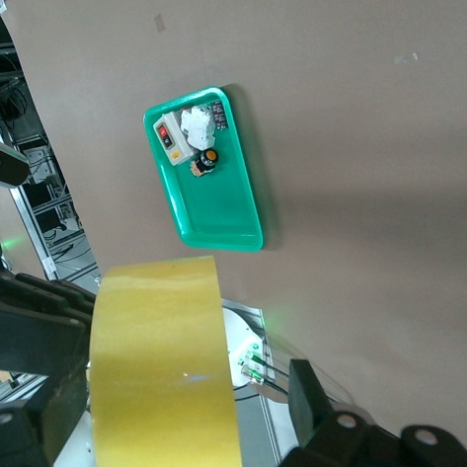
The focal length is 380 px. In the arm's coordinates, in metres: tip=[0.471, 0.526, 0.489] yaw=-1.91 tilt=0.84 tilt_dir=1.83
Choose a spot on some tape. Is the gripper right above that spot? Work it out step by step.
Tape: pixel (165, 373)
Going straight down, the gripper lands at: (190, 370)
Offset right in the picture: about 0.009 m (measured parallel to the ground, though from here the point appears left of the landing spot)
Offset up in the picture: about 0.023 m
Picture right, in the arm's axes = (cos(yaw), sin(yaw)) = (cos(-1.91), sin(-1.91)) = (-0.333, -0.943)
Picture up, in the arm's axes = (-sin(yaw), cos(yaw)) = (0.943, -0.333)
Move = offset right * picture right + offset up * picture up = 0.009 * (-0.333, -0.943) + 0.023 * (0.943, -0.333) = (0.019, -0.016) m
Target = tip + move = (0.471, 0.526) + (0.019, -0.016) = (0.490, 0.510) m
Distance to move = sqrt(0.019^2 + (-0.016)^2) = 0.025 m
Lined up (within 0.02 m)? 0.025 >= 0.02, so no
